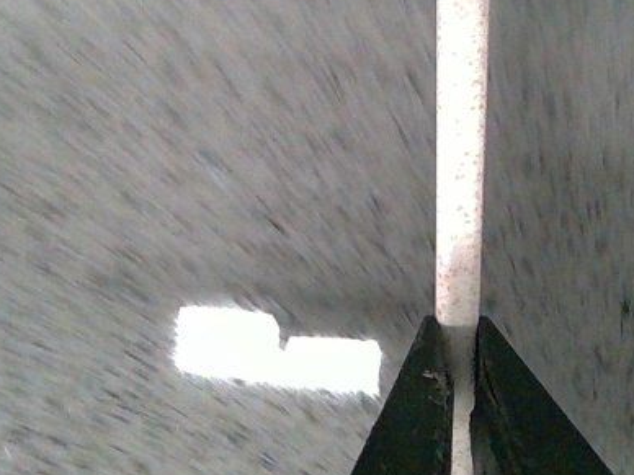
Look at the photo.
**Question:** Pick the nearer of the spot at pixel [412, 333] and the stick @ [461, 54]. Reply in plain English.
**Answer:** Measured from the camera, the closer of the spot at pixel [412, 333] and the stick @ [461, 54] is the stick @ [461, 54].

**Question:** The spot at pixel [59, 162] is how far from the camera? Reply in plain English.
**Answer:** The depth at the spot at pixel [59, 162] is 6.8 in.

**Question:** In this photo, does the spot at pixel [535, 301] lie less than 2.6 in from the point the shot was taken from? Yes or no?
**Answer:** No

**Question:** If you measured straight from the stick @ [461, 54] to the spot at pixel [59, 162] with a ruler, what would you get? Reply in plain English.
**Answer:** A straight line from the stick @ [461, 54] to the spot at pixel [59, 162] would be 5.0 in long.

**Question:** Between the spot at pixel [477, 159] and the spot at pixel [40, 459], which is further from where the shot was taken? Reply in plain English.
**Answer:** Ranking the spot at pixel [40, 459] and the spot at pixel [477, 159] by depth, the farther comes out as the spot at pixel [40, 459].

**Question:** how far between the spot at pixel [103, 348] and the spot at pixel [571, 116]
Reply in plain English.
**Answer:** The vector from the spot at pixel [103, 348] to the spot at pixel [571, 116] has a length of 5.0 in.

**Question:** How far is it from the spot at pixel [535, 301] over to the spot at pixel [412, 333]? Reply in plain English.
**Answer:** The direct distance between the spot at pixel [535, 301] and the spot at pixel [412, 333] works out to 1.2 in.

**Question:** Give the depth of the spot at pixel [571, 116] relative to the camera. Reply in plain English.
**Answer:** The spot at pixel [571, 116] appears at a camera distance of 5.6 in.

